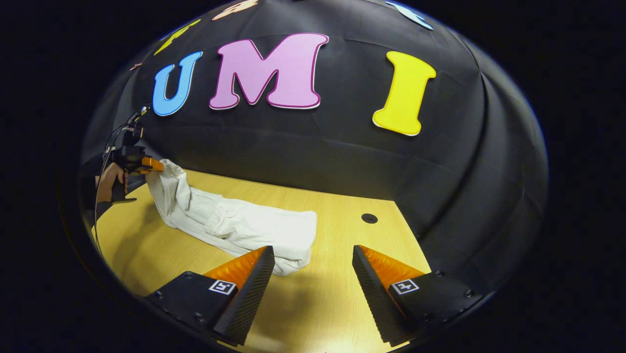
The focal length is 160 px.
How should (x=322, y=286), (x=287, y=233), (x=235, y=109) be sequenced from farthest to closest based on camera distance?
(x=235, y=109)
(x=287, y=233)
(x=322, y=286)

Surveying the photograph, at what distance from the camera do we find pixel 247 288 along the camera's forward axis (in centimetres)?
6.6

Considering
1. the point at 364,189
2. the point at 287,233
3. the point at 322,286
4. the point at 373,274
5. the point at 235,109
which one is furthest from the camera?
the point at 364,189

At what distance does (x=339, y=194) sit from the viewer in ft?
1.93

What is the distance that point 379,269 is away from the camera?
9.0 centimetres

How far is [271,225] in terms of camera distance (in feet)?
1.09

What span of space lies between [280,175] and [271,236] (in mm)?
313

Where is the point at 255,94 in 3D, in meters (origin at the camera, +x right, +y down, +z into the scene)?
(-0.176, -0.286, 0.400)

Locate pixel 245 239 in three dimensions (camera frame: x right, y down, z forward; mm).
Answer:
(-146, 154, 294)

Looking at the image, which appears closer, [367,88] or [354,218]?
[367,88]

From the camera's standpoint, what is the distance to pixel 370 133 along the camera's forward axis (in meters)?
0.43

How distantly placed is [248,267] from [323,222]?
36.3 centimetres

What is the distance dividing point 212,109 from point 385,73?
57.5 cm

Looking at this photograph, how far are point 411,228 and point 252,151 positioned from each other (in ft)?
2.46

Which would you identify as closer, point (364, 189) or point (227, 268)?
point (227, 268)

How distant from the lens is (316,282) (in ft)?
0.82

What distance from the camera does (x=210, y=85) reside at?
0.38 metres

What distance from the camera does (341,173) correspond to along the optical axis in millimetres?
530

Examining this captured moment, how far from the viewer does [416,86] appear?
0.31m

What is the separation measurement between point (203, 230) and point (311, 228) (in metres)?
0.29

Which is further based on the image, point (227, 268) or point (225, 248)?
point (225, 248)

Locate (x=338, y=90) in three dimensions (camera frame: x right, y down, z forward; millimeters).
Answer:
(70, -273, 374)

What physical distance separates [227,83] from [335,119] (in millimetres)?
384
